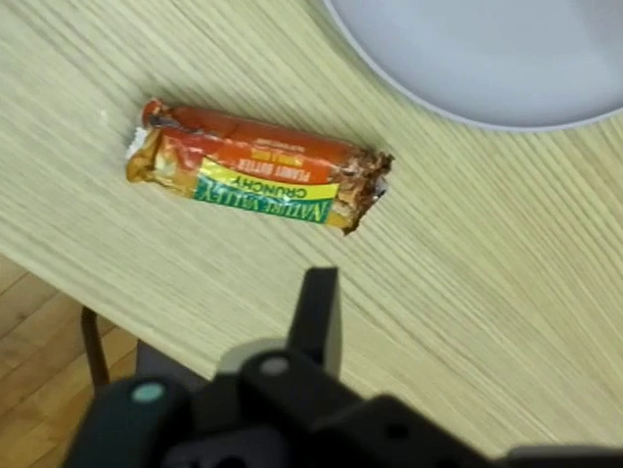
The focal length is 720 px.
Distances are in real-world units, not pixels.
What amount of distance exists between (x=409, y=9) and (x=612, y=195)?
7.13 inches

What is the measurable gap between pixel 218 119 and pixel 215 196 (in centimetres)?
3.5

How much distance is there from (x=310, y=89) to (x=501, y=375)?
9.98 inches

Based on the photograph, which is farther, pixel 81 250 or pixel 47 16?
pixel 81 250

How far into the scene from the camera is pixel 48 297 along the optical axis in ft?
4.19

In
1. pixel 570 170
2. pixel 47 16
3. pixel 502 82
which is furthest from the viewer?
pixel 570 170

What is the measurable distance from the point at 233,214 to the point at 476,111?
13.7 cm

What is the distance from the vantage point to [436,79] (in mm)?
346

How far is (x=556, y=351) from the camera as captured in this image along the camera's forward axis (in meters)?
0.48

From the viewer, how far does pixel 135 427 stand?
0.10 m

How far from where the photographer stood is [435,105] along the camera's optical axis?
35.0 centimetres

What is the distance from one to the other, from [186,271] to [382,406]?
12.08 inches

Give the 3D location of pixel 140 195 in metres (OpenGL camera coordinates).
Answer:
(-0.083, 0.019, -0.366)

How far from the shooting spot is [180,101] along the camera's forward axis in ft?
1.12

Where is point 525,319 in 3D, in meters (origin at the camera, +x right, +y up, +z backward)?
(0.141, -0.057, -0.461)

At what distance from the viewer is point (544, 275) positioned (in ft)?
1.45

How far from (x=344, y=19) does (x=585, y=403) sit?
1.159 ft

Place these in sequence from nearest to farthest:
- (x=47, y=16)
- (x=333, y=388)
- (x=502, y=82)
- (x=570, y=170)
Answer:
(x=333, y=388) < (x=47, y=16) < (x=502, y=82) < (x=570, y=170)

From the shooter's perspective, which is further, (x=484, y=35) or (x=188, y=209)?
(x=188, y=209)

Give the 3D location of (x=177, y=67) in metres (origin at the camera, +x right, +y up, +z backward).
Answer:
(-0.060, 0.076, -0.333)

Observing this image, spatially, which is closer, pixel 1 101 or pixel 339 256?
pixel 1 101

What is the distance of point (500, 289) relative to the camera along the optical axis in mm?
441

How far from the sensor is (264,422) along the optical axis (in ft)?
0.37
